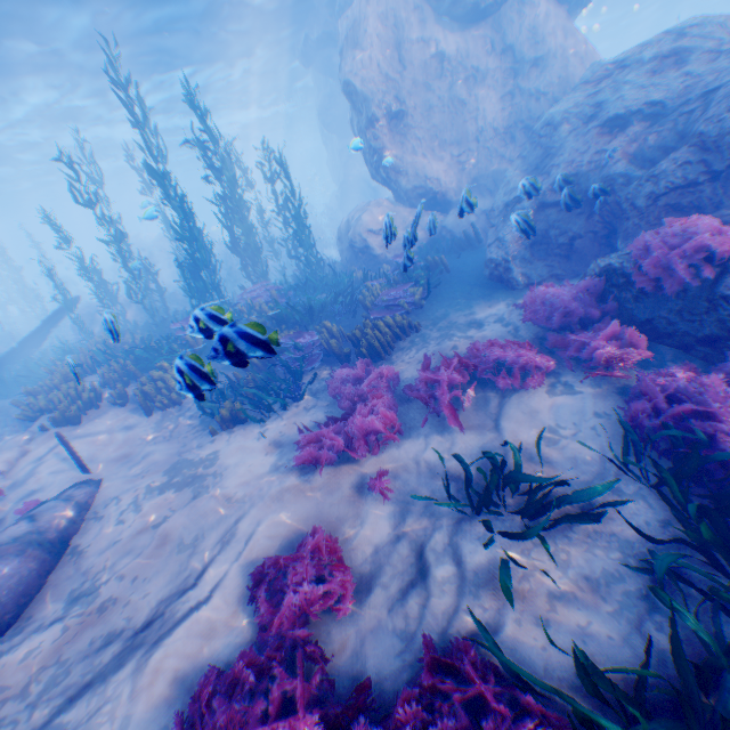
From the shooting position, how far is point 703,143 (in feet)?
21.2

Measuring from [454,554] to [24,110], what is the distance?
32.3 meters

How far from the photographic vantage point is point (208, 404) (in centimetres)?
828

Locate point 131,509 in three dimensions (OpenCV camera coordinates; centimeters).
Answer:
(-389, 241, 609)

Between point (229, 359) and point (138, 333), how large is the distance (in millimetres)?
13301

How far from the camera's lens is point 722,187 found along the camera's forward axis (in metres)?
6.38

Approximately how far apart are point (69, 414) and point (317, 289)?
7708 millimetres

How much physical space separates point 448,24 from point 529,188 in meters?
10.4

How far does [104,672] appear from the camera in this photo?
147 inches

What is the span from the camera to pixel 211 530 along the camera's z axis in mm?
5273

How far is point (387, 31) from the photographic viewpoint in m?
13.0

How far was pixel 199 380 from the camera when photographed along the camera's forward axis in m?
3.77

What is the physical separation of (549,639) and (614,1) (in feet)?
149

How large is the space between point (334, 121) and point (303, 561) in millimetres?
29895

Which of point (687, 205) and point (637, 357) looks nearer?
point (637, 357)

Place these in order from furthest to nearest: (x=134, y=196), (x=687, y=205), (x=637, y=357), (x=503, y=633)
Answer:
(x=134, y=196) > (x=687, y=205) > (x=637, y=357) > (x=503, y=633)

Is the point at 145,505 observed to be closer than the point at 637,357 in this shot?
No

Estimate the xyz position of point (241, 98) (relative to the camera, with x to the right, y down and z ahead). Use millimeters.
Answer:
(-9902, -21309, 29203)

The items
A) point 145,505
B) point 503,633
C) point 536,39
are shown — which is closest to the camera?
point 503,633

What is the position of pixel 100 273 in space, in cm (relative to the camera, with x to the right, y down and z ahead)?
(-1111, -386, 1535)

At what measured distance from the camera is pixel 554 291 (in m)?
6.45

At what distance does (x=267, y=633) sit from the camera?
12.0 feet

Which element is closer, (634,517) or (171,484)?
(634,517)
